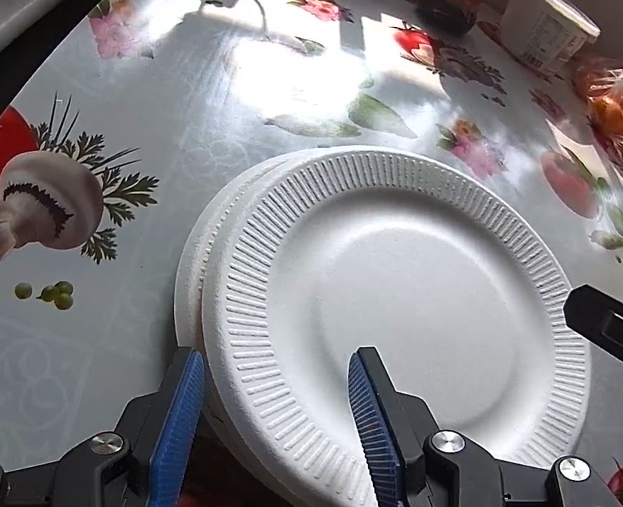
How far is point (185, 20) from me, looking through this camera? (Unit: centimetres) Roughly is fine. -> 27 cm
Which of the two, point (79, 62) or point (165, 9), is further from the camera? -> Point (165, 9)
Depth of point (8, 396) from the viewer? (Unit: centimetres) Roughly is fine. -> 12 cm
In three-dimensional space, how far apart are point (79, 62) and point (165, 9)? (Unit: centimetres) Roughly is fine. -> 9 cm
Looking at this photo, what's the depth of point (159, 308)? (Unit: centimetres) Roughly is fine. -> 16 cm
